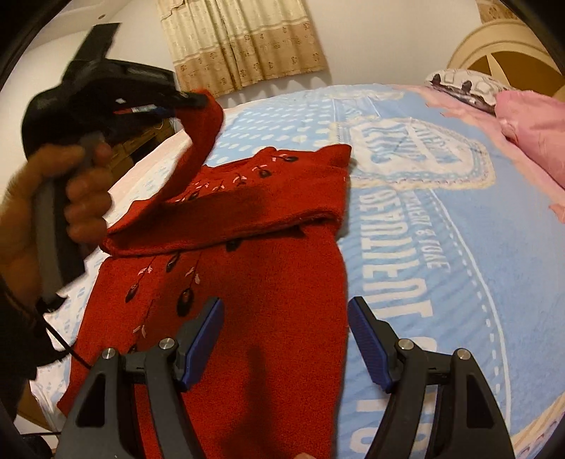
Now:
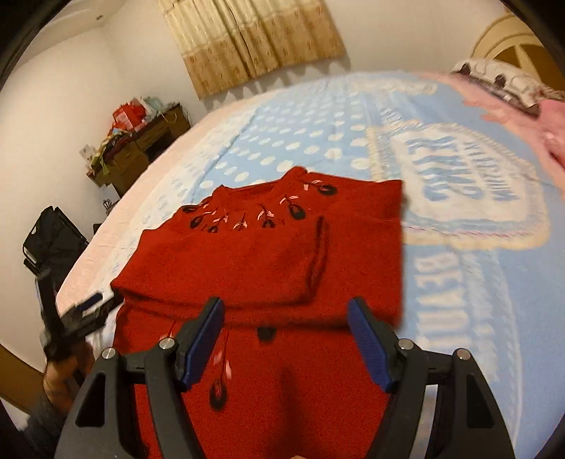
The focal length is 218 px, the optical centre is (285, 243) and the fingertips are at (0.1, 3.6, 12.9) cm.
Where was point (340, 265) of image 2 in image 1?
[297, 202]
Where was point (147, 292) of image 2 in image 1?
[131, 243]
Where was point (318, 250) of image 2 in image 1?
[279, 195]
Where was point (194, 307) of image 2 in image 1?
[172, 247]
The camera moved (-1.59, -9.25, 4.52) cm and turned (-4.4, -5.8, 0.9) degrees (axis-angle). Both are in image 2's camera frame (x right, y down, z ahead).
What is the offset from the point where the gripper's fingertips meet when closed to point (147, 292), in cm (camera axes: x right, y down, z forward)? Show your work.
In image 1: (131, 243)
Lens distortion: too large to triangulate
Estimated depth ≈ 25.2 cm
Right of the camera ≈ -19.0 cm
Down from the camera ≈ 6.8 cm
From the fingertips = (right, down, depth) - fingertips = (-19.0, 6.8, 25.2) - (0.1, 3.6, 12.9) = (-19.1, 3.2, 12.3) cm
Between the fingers? no
